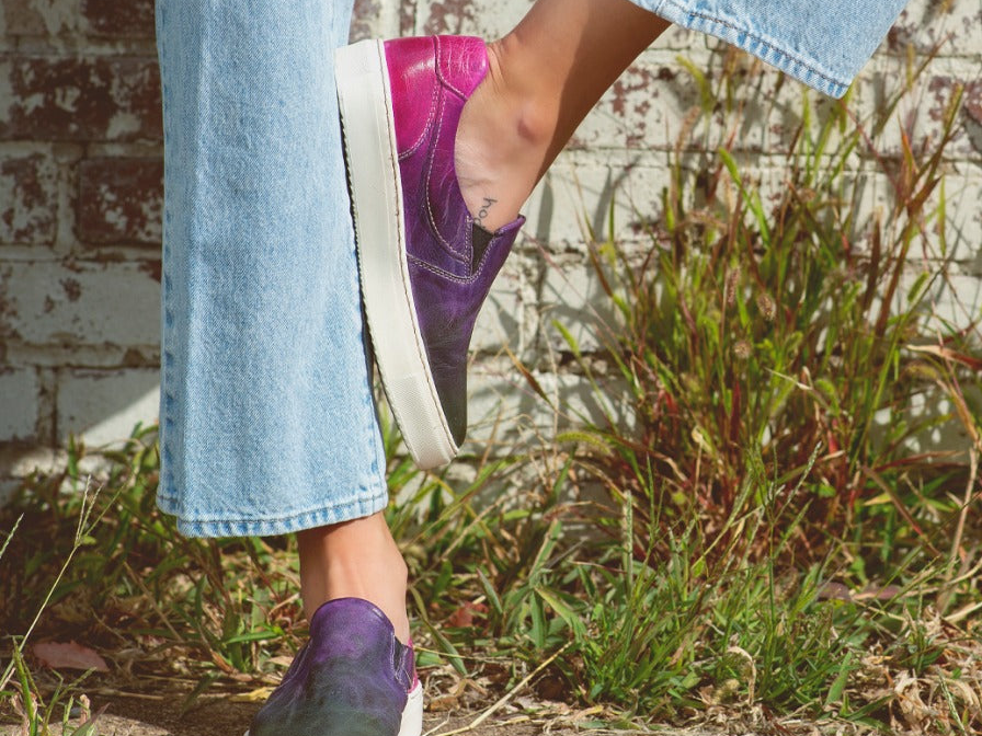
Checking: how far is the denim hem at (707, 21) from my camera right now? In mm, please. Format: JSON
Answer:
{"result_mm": 1095}
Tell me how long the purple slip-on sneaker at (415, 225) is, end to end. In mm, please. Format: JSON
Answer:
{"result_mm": 252}
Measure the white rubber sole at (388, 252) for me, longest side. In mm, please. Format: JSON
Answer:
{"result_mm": 249}
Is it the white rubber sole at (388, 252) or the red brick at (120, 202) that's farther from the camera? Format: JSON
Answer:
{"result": "red brick"}
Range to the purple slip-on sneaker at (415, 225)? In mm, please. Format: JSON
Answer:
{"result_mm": 1148}
